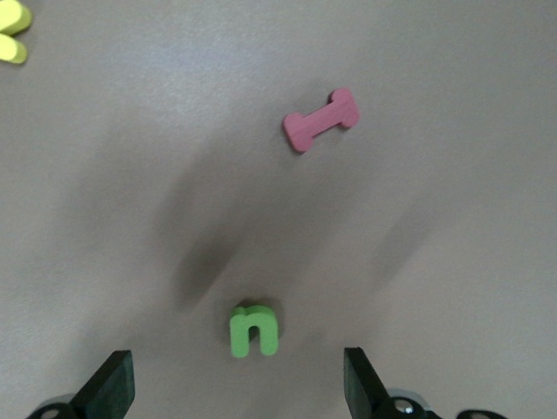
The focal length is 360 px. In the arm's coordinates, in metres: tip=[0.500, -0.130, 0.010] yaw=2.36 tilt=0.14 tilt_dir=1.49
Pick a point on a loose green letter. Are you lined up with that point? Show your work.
Loose green letter: pixel (268, 325)
Where the gripper would land: (238, 341)
Gap right in the picture ≈ 0.015 m
Gap up in the picture ≈ 0.008 m
Picture right, in the arm's axes = (cos(yaw), sin(yaw)) = (cos(2.36), sin(2.36)) = (-0.710, 0.704)
Picture up, in the arm's axes = (-sin(yaw), cos(yaw)) = (-0.704, -0.710)
Move = gap right × picture right + gap up × picture up = 0.015 × (-0.710, 0.704) + 0.008 × (-0.704, -0.710) = (-0.016, 0.005) m
Goal = tip + move = (0.500, -0.130) + (-0.016, 0.005) = (0.484, -0.125) m
Length of the move = √((-0.016)² + 0.005²) = 0.017 m
Lined up (within 0.02 m)? 0.017 < 0.02, so yes
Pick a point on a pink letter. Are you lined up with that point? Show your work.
Pink letter: pixel (321, 120)
Where the gripper would land: (238, 341)
Gap right in the picture ≈ 0.039 m
Gap up in the picture ≈ 0.105 m
Picture right, in the arm's axes = (cos(yaw), sin(yaw)) = (cos(2.36), sin(2.36)) = (-0.710, 0.704)
Picture up, in the arm's axes = (-sin(yaw), cos(yaw)) = (-0.704, -0.710)
Move = gap right × picture right + gap up × picture up = 0.039 × (-0.710, 0.704) + 0.105 × (-0.704, -0.710) = (-0.102, -0.047) m
Goal = tip + move = (0.500, -0.130) + (-0.102, -0.047) = (0.398, -0.177) m
Length of the move = √((-0.102)² + (-0.047)²) = 0.112 m
Lined up (within 0.02 m)? 0.112 ≥ 0.02, so no
